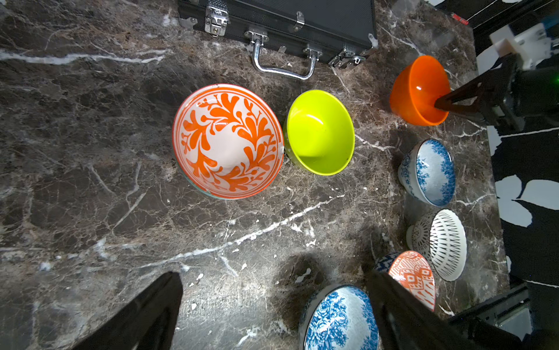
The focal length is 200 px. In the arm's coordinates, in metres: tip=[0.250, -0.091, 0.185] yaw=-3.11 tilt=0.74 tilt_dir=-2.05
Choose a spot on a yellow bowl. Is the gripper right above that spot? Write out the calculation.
Yellow bowl: pixel (319, 133)
Spot straight below the gripper: (220, 233)
Offset right in the picture ≈ 0.142 m
Offset up in the picture ≈ 0.137 m
Picture right, in the arm's axes = (cos(yaw), sin(yaw)) = (cos(-3.11), sin(-3.11)) = (-1.000, -0.032)
Picture up, in the arm's axes = (-sin(yaw), cos(yaw)) = (0.032, -1.000)
Move = offset right * picture right + offset up * picture up = 0.142 * (-1.000, -0.032) + 0.137 * (0.032, -1.000) = (-0.138, -0.142) m
Target = tip + move = (0.250, -0.091) + (-0.138, -0.142) = (0.112, -0.233) m
Distance to move = sqrt((-0.138)^2 + (-0.142)^2) = 0.198 m
Lined up (within 0.02 m)? 0.198 >= 0.02, so no
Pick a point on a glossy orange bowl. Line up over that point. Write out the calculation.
Glossy orange bowl: pixel (422, 83)
Spot straight below the gripper: (220, 233)
Offset right in the picture ≈ 0.355 m
Offset up in the picture ≈ 0.244 m
Picture right, in the arm's axes = (cos(yaw), sin(yaw)) = (cos(-3.11), sin(-3.11)) = (-1.000, -0.032)
Picture up, in the arm's axes = (-sin(yaw), cos(yaw)) = (0.032, -1.000)
Move = offset right * picture right + offset up * picture up = 0.355 * (-1.000, -0.032) + 0.244 * (0.032, -1.000) = (-0.347, -0.255) m
Target = tip + move = (0.250, -0.091) + (-0.347, -0.255) = (-0.097, -0.346) m
Distance to move = sqrt((-0.347)^2 + (-0.255)^2) = 0.431 m
Lined up before the move (within 0.02 m)? 0.431 >= 0.02, so no
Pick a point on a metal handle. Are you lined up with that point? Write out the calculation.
Metal handle: pixel (257, 35)
Spot straight below the gripper: (220, 233)
Offset right in the picture ≈ 0.035 m
Offset up in the picture ≈ 0.250 m
Picture right, in the arm's axes = (cos(yaw), sin(yaw)) = (cos(-3.11), sin(-3.11)) = (-1.000, -0.032)
Picture up, in the arm's axes = (-sin(yaw), cos(yaw)) = (0.032, -1.000)
Move = offset right * picture right + offset up * picture up = 0.035 * (-1.000, -0.032) + 0.250 * (0.032, -1.000) = (-0.027, -0.251) m
Target = tip + move = (0.250, -0.091) + (-0.027, -0.251) = (0.223, -0.342) m
Distance to move = sqrt((-0.027)^2 + (-0.251)^2) = 0.252 m
Lined up (within 0.02 m)? 0.252 >= 0.02, so no
